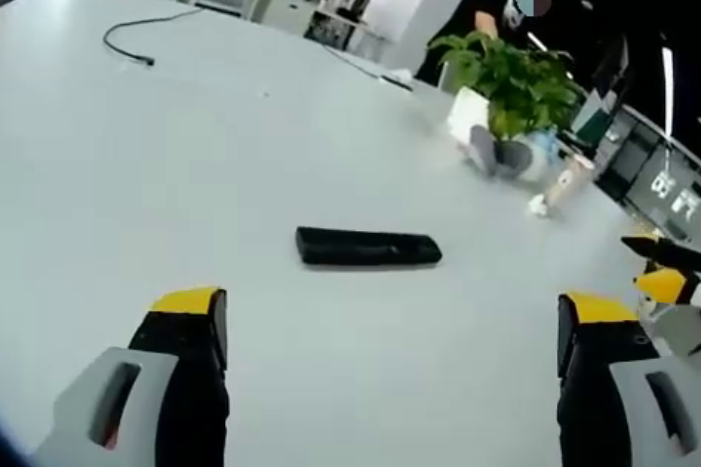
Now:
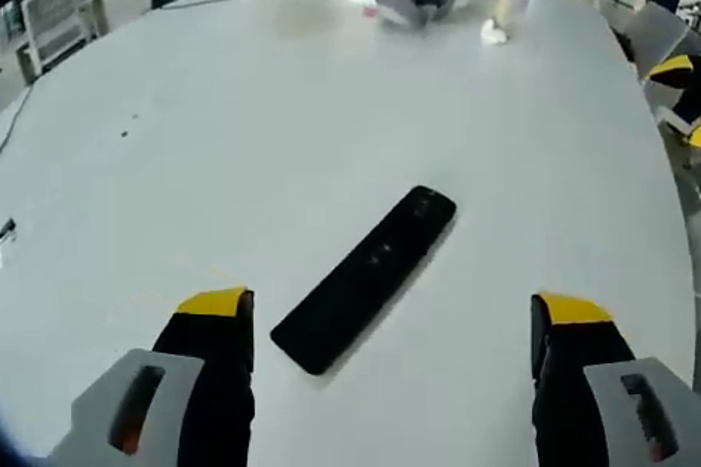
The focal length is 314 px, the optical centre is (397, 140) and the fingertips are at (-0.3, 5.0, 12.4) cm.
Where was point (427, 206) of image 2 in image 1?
[427, 250]
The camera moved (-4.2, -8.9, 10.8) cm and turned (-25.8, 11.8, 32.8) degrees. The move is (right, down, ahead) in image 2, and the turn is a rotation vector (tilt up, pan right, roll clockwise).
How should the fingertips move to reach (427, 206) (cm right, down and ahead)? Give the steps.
In image 1: (427, 250)
Lens distortion: small
With the camera's turn undone = (427, 250) rotated by (25.8, -11.8, -32.8) degrees = (378, 97)
Disparity in y = 97 - 206 = -109 px
Pixels from centre = 97 - 140 = -43 px
Depth = (focal length · move down - pixels from centre · move ahead) / disparity = (314 · (-8.9) - (-43) · 10.8) / (-109) = (-2794.6 - (-464.4)) / (-109) = -2330.2 / (-109) = 21.4 cm
Right of the camera = (x - centre x) · depth / focal length = (427 - 397) · 21.4 / 314 = 2.0 cm
Down from the camera = (y - centre y) · depth / focal length = (206 - 140) · 21.4 / 314 = 4.5 cm
Offset = (right, down, depth) - fingertips = (2.0, 4.5, 21.4) - (-0.3, 5.0, 12.4) = (2.3, -0.5, 9.0) cm
Between the fingers? no
